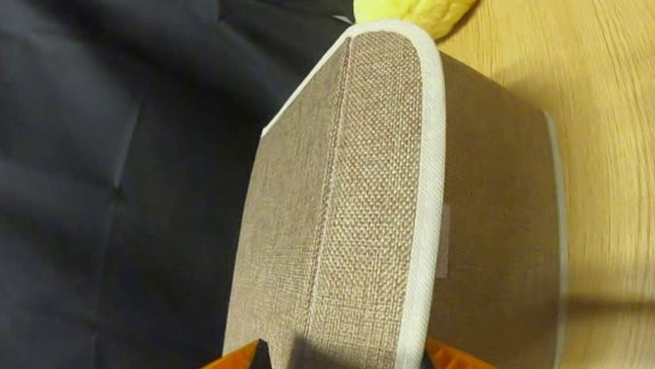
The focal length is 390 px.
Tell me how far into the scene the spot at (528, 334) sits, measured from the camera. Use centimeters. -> Around 19.7 cm.
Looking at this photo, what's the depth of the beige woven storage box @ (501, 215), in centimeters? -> The depth is 19.9 cm.
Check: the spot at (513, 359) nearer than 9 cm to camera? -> No
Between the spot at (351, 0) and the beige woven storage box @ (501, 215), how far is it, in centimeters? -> 86.3 cm
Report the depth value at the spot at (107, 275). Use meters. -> Approximately 0.720 m.
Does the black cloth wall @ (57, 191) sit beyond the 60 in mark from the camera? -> No
